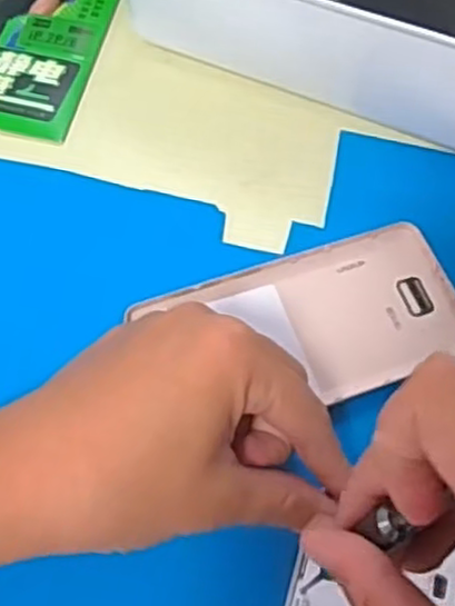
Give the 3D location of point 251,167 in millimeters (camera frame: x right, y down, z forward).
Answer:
(13, -70, 392)

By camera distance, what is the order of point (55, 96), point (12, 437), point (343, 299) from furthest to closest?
1. point (55, 96)
2. point (343, 299)
3. point (12, 437)

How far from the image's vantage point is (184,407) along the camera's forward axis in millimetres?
251

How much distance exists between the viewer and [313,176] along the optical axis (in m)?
0.391

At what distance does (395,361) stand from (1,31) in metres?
0.276

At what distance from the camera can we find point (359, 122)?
404 millimetres

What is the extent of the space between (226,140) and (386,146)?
0.276 ft

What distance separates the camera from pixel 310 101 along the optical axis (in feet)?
1.348

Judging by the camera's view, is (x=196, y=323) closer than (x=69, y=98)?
Yes

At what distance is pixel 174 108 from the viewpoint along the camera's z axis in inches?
16.03

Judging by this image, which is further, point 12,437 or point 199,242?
point 199,242

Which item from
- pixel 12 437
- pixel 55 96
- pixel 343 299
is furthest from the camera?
pixel 55 96

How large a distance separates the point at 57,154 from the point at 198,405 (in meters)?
0.188

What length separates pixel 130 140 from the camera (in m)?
0.394

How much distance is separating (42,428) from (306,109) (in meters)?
0.236

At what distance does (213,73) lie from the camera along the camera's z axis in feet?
1.364

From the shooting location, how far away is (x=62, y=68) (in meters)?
0.409

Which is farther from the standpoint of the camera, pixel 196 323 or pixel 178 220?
pixel 178 220

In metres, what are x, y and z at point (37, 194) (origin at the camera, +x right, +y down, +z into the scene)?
(-0.095, -0.054, 0.377)

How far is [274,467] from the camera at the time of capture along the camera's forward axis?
295 millimetres

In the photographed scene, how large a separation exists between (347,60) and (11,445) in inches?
10.13

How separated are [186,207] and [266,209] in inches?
1.57

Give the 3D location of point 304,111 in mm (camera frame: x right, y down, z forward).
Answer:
(41, -103, 408)
